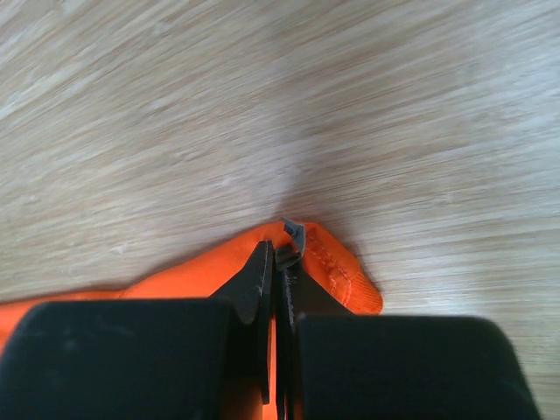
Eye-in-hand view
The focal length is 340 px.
Which one is deeper in the image, the surface at (42, 129) or the surface at (153, 70)? -> surface at (42, 129)
If I'm looking through this camera, how far away is the surface at (204, 16), in centimeters? Leave out the unit. -> 11.3
does the surface at (540, 168) sit further than 20 cm away from the lens -> no
Can you estimate how far the surface at (153, 70) is from the surface at (204, 16), in centimeters? Leave out the unit. -> 3.1
Compute the depth of the surface at (401, 282) in camera coordinates. I need it in centimeters. Leave out the unit. -> 15.1
The surface at (375, 299): more than 7 cm from the lens or not? -> yes
For the log: distance between the surface at (42, 129) and the surface at (139, 178), in centimeters? Leave out the unit. -> 5.5
